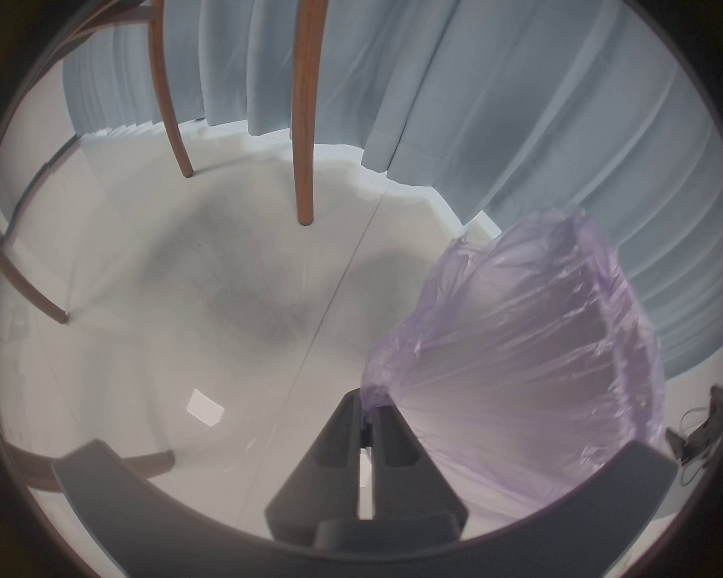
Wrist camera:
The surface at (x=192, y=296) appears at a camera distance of 22.6 cm.
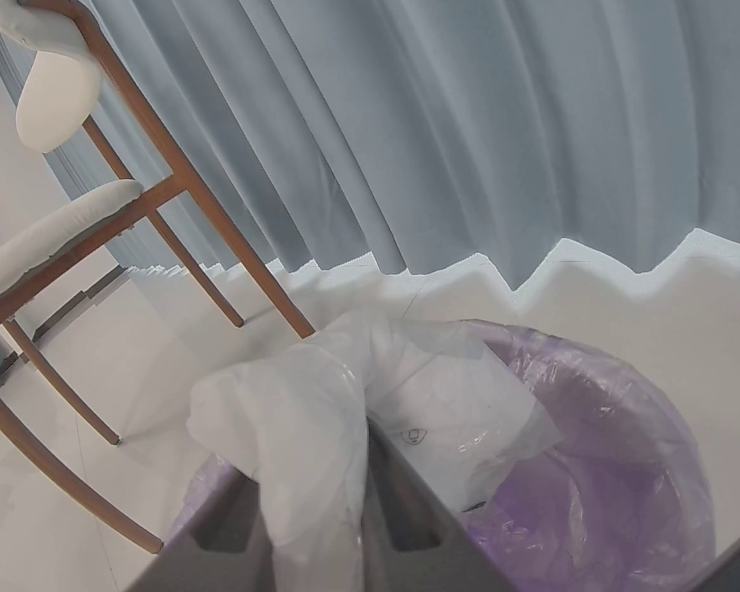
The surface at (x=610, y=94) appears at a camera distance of 27.9 cm.
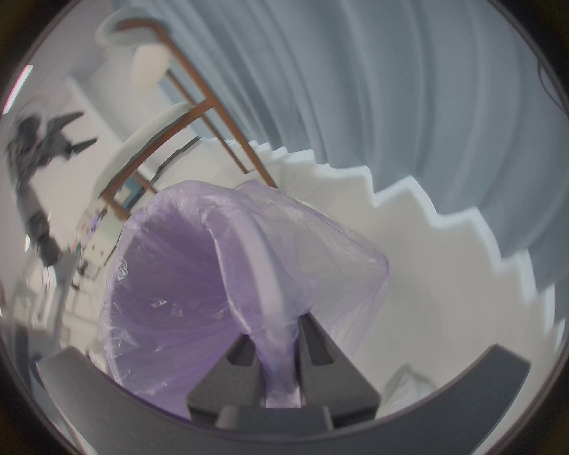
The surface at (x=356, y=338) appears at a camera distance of 24.6 cm.
